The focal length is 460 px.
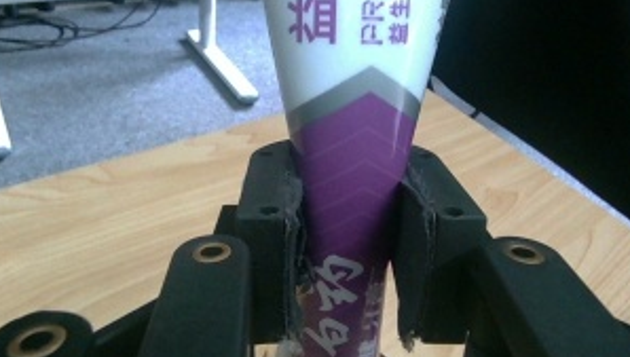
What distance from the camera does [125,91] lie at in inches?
57.05

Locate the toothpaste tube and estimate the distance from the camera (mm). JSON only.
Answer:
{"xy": [356, 125], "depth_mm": 83}

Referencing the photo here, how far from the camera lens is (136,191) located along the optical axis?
0.336 metres

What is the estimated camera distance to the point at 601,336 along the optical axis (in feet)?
0.190

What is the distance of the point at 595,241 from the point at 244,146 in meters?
0.298

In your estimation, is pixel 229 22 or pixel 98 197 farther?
pixel 229 22

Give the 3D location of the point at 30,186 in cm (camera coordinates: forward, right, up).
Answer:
(32.1, -20.4, -0.6)

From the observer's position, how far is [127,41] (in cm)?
168.5

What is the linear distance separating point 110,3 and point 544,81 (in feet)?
5.597

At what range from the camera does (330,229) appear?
90mm

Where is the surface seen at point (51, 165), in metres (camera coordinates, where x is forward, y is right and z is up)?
(1.157, -0.681, 0.033)

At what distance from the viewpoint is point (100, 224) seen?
307 millimetres

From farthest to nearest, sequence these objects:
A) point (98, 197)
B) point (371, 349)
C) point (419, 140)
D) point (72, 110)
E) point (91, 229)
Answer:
point (72, 110)
point (419, 140)
point (98, 197)
point (91, 229)
point (371, 349)

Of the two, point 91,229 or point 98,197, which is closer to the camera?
point 91,229

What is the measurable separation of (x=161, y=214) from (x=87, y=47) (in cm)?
154.9

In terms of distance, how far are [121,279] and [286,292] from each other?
0.762 ft

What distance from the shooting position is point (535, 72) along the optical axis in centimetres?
117.5

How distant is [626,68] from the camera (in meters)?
1.015
